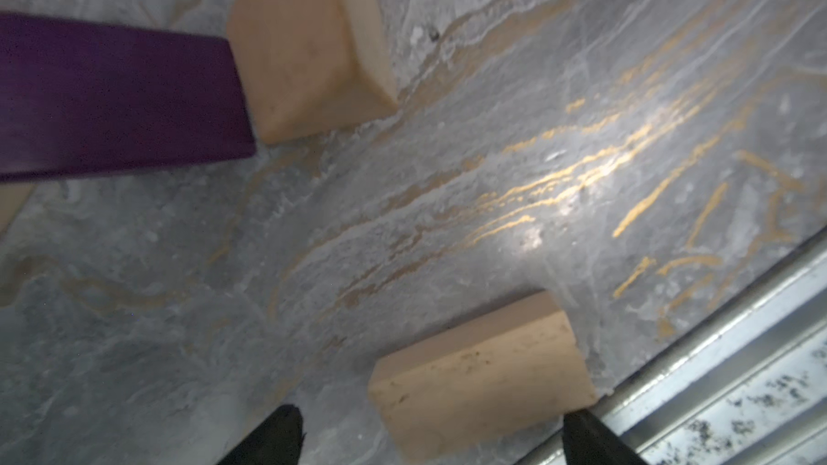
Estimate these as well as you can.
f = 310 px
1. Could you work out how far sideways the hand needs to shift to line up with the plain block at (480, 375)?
Right 1.4 cm
